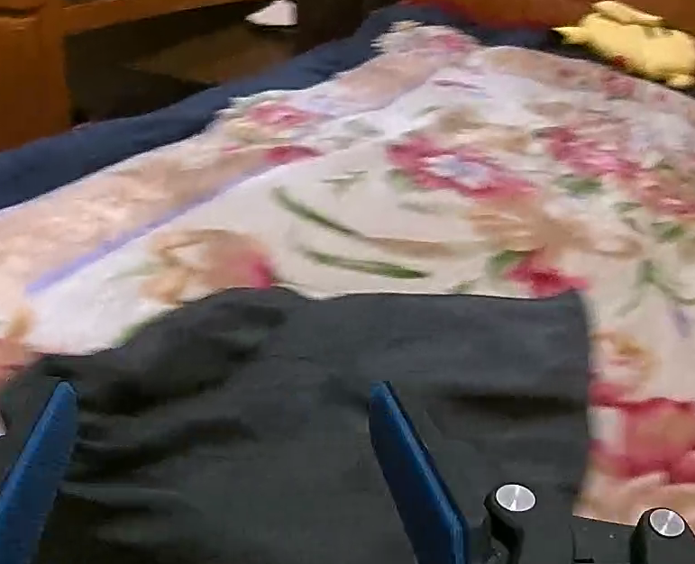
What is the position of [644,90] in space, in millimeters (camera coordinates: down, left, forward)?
(-558, -950, 1558)

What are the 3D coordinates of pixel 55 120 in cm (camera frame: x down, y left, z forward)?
(-44.5, 78.0, 139.3)

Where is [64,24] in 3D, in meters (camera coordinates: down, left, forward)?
(-0.692, 0.724, 1.300)

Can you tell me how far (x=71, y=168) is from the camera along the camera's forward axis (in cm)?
71.0

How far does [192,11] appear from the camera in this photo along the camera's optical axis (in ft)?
5.903

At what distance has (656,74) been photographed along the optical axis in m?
1.564

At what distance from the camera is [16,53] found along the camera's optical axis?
1195mm

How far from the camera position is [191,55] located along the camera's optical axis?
5.401ft

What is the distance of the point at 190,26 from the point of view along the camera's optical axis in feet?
6.051

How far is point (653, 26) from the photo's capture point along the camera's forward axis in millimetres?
1599

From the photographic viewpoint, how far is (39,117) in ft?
4.378

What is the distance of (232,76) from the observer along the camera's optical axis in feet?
4.748
